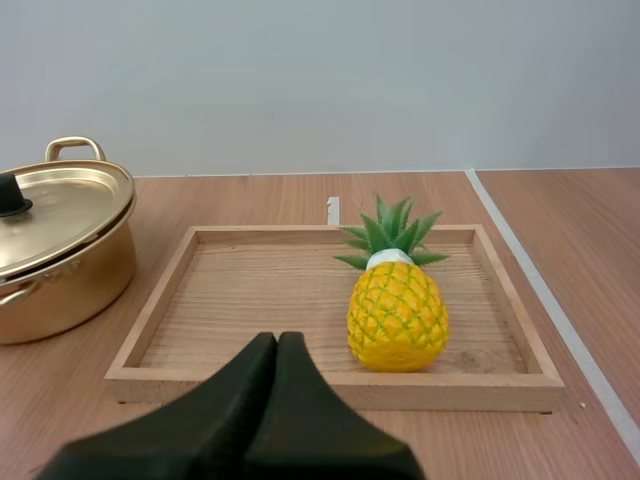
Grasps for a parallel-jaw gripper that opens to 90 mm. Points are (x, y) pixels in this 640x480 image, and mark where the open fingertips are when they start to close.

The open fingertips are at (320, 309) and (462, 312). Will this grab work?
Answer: Yes

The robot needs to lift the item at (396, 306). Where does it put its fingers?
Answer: [[338, 289], [461, 315]]

